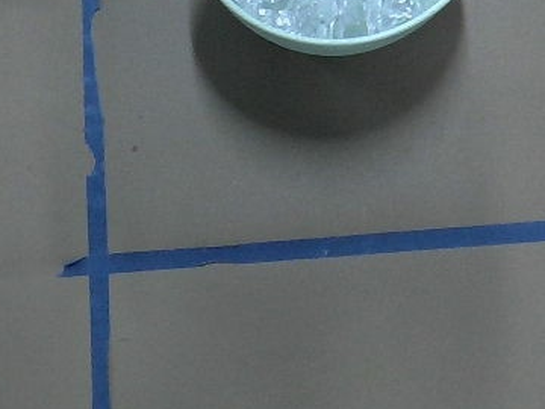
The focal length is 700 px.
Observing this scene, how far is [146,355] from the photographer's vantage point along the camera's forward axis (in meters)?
0.336

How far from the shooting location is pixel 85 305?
34.2cm

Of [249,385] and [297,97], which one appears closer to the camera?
[249,385]

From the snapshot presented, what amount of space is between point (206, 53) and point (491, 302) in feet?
0.612

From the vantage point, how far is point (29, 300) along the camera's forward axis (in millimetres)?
344

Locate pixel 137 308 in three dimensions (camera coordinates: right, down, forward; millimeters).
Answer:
(-66, 51, 340)

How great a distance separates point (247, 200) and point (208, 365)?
0.083m

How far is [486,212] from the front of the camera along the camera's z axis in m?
0.337

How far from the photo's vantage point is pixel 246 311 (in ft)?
1.104

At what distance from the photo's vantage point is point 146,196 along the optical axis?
0.349 metres

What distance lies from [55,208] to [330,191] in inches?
5.43

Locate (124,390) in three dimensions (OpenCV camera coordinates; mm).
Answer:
(-71, 90, 334)

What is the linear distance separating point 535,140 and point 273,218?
132 millimetres

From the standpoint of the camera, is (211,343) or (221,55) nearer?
(211,343)

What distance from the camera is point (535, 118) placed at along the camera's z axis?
1.128ft

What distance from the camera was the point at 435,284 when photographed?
333 mm

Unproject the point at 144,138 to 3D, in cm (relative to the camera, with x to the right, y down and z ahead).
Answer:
(-6.4, -3.3, 35.5)

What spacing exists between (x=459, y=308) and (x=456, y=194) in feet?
0.179

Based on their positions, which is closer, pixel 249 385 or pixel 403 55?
pixel 249 385

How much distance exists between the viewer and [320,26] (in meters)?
0.321

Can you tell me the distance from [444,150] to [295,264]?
3.59 inches
